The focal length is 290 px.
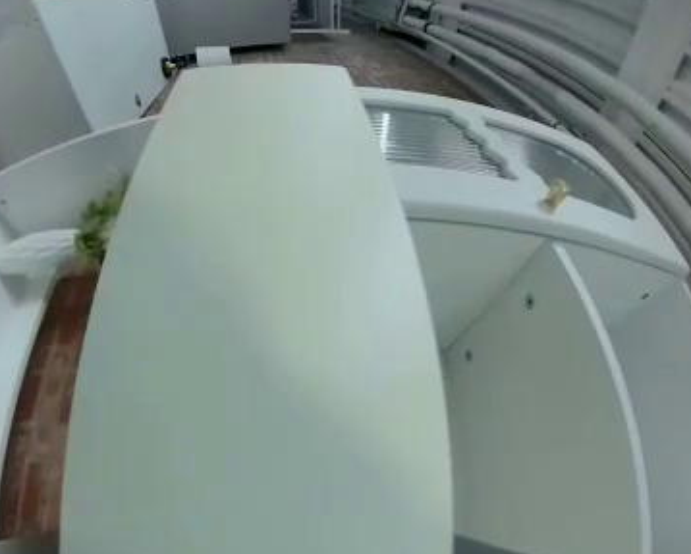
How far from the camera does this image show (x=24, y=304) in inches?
13.84

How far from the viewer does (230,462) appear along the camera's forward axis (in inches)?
1.64

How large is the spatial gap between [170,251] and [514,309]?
35.8 cm

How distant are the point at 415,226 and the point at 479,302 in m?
0.163

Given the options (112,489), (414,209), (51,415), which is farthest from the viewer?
(51,415)

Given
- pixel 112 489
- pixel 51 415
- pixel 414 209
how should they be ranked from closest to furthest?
pixel 112 489, pixel 414 209, pixel 51 415

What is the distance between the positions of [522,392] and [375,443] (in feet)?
1.080

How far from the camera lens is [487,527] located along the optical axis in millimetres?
285

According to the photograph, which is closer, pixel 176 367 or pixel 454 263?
pixel 176 367

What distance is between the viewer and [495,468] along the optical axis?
1.017 ft

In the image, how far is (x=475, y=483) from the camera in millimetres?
333

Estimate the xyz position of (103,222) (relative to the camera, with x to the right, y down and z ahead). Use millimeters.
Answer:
(-389, -117, 392)

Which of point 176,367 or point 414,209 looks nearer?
point 176,367

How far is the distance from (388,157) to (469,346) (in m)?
0.267

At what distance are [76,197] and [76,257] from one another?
0.117 meters

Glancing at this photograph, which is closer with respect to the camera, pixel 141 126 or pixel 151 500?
pixel 151 500

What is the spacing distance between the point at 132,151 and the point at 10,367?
43.6 cm

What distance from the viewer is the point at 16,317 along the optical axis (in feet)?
1.081

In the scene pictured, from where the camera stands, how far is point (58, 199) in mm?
385

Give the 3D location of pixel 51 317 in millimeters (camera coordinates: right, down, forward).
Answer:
(-608, 44, 416)

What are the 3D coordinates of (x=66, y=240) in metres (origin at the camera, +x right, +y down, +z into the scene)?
(-0.461, -0.098, 0.368)

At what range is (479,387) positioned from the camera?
0.375m

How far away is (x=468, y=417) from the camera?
0.384 metres
